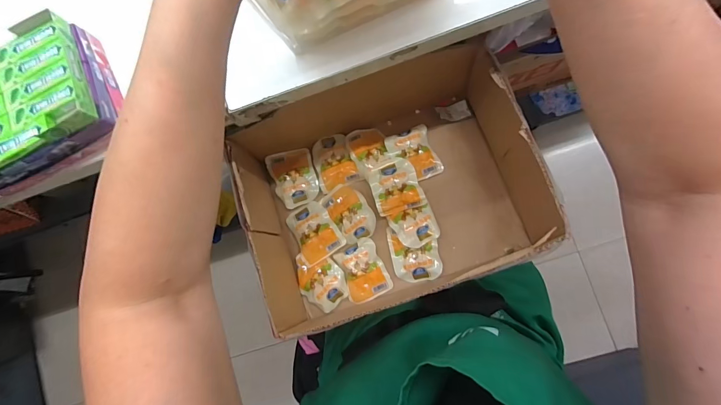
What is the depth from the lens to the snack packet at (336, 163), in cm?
57.5
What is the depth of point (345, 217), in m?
0.546
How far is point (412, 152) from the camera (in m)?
0.550
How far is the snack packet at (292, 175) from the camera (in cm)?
57.6
